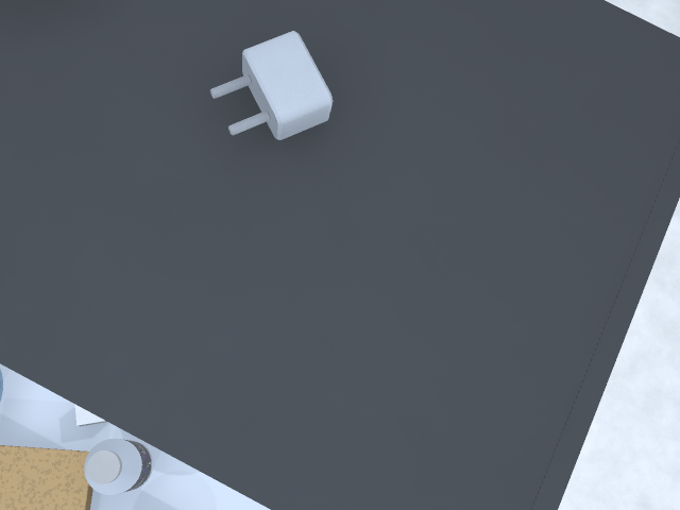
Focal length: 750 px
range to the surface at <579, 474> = 1660 mm
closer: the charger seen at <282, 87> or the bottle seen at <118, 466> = The charger
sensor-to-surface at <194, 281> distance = 313 mm
